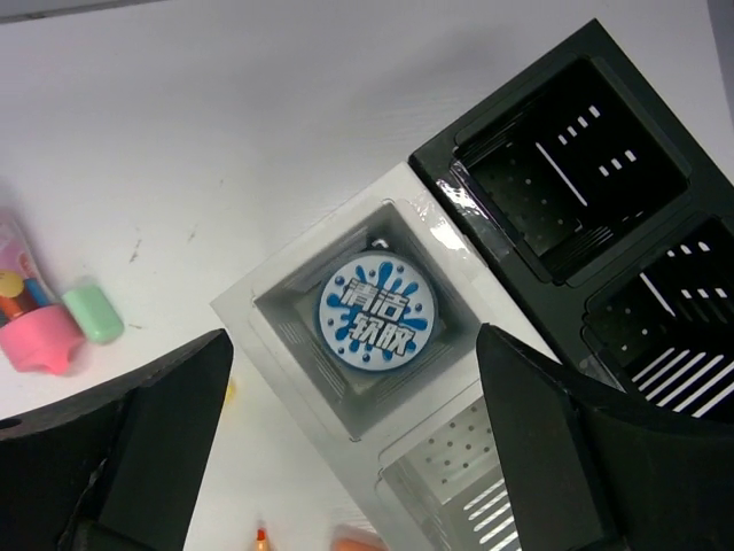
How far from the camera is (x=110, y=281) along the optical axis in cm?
32.3

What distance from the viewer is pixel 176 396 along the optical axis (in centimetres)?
10.8

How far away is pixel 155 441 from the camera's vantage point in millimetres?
98

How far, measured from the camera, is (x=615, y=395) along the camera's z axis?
88mm

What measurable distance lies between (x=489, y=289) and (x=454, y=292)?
1.5 cm

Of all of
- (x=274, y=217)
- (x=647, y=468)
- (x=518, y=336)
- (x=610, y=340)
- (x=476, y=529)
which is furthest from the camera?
(x=274, y=217)

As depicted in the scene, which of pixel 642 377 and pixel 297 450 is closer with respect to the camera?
pixel 642 377

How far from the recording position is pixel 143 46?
1.105ft

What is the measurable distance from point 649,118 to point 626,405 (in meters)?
0.168

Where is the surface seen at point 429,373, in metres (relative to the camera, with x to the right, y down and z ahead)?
(0.026, 0.041, 0.196)

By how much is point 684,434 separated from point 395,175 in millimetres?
158

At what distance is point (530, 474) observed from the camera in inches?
4.05

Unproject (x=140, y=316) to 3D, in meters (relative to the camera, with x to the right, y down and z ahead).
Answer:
(-0.163, 0.027, 0.321)

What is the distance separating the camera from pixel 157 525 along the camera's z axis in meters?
0.098

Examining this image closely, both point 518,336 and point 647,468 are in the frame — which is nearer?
point 647,468

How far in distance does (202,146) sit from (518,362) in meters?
0.296

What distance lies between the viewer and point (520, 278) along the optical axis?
0.641 feet
